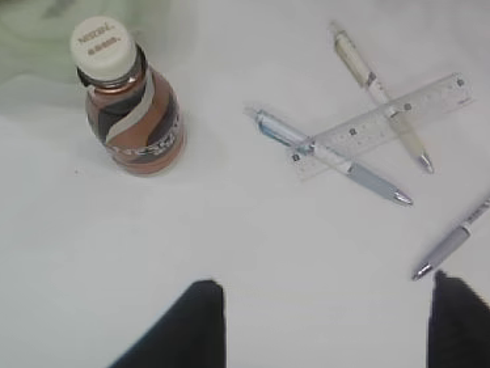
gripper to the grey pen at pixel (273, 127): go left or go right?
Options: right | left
left
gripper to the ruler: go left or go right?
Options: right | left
right
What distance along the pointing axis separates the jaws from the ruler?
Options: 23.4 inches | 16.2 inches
16.2 inches
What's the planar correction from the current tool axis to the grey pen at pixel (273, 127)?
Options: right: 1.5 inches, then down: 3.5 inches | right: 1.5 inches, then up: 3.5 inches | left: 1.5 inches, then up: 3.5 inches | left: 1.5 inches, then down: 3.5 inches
left: 1.5 inches, then down: 3.5 inches
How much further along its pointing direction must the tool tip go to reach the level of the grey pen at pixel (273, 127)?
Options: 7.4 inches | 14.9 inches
14.9 inches
